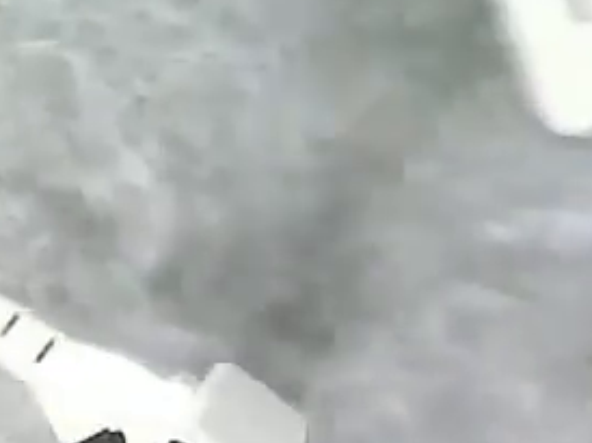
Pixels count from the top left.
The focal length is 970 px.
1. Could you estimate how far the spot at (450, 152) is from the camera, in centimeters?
approximately 18.3 centimeters
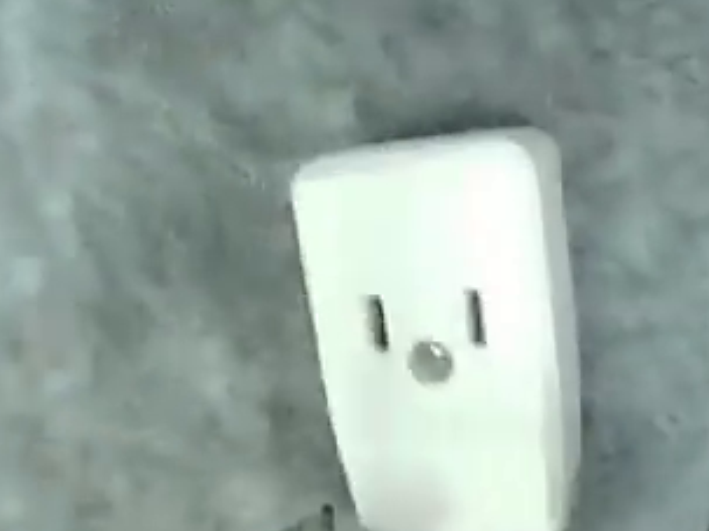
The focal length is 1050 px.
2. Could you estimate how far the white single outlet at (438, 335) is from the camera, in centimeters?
approximately 12.3 centimeters
